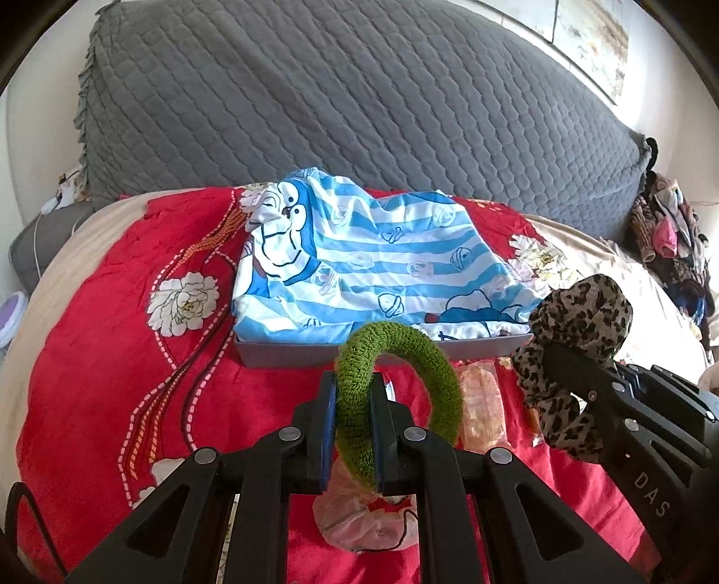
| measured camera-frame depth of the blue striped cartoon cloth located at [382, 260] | 36.5 centimeters |
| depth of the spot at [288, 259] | 31.4 centimeters |
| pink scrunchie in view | True |
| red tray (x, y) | Red tray not visible |
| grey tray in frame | True |
